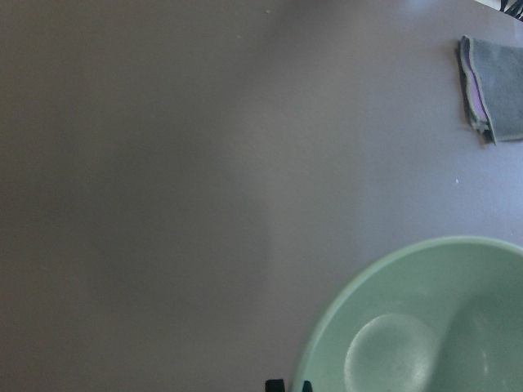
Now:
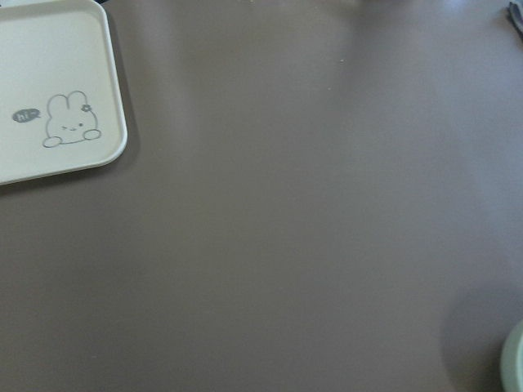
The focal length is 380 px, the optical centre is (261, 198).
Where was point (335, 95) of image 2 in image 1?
[242, 47]
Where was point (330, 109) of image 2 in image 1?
[230, 60]
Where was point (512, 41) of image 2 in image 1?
[452, 76]
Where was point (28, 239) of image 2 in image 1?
out of view
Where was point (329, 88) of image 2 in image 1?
[239, 35]
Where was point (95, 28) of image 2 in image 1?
out of view
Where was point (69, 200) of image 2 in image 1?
out of view
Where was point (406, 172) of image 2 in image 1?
[293, 172]
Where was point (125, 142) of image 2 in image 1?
out of view
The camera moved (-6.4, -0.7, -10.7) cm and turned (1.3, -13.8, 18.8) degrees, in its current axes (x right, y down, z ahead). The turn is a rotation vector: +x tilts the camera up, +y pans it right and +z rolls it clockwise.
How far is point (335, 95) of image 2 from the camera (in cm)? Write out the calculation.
Same point in image 1: (242, 47)
Lens distortion: small
Corrected for the turn = (242, 47) rotated by (-1.3, 13.8, -18.8) degrees = (286, 56)
Parallax in x = 286 - 335 = -49 px
Pixels from centre = 286 - 261 = 25 px
Depth = (focal length * move right - pixels from centre * move ahead) / parallax = (380 * (-6.4) - 25 * (-10.7)) / (-49) = (-2432 - (-267.5)) / (-49) = -2164.5 / (-49) = 44.2 cm
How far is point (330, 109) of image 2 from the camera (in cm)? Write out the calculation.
Same point in image 1: (230, 60)
Lens distortion: small
Corrected for the turn = (230, 60) rotated by (-1.3, 13.8, -18.8) degrees = (279, 72)
Parallax in x = 279 - 330 = -51 px
Pixels from centre = 279 - 261 = 18 px
Depth = (focal length * move right - pixels from centre * move ahead) / parallax = (380 * (-6.4) - 18 * (-10.7)) / (-51) = (-2432 - (-192.6)) / (-51) = -2239.4 / (-51) = 43.9 cm
